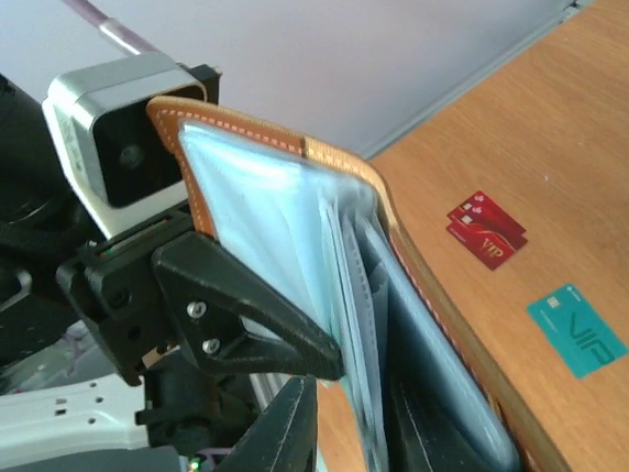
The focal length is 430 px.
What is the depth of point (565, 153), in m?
0.523
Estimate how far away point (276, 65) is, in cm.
57.7
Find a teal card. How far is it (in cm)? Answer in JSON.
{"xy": [580, 336], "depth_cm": 41.8}
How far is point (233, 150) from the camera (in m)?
0.122
